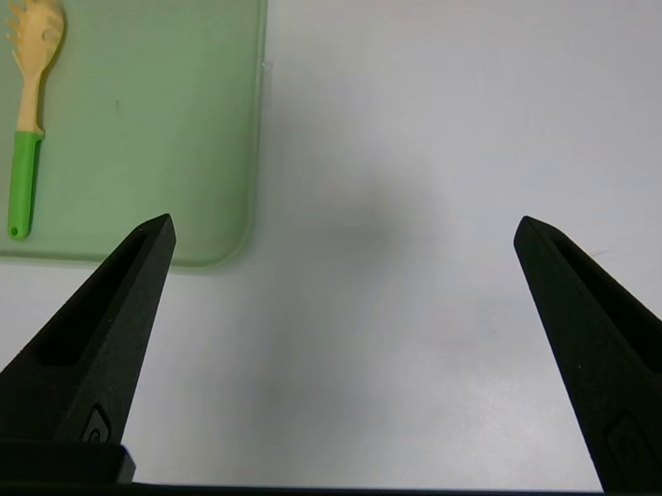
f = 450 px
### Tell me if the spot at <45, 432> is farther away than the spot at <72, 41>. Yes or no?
no

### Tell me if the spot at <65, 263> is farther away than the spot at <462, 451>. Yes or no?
yes

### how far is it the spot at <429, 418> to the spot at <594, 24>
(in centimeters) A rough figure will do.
Close to 25 cm.

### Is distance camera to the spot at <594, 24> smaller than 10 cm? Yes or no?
no

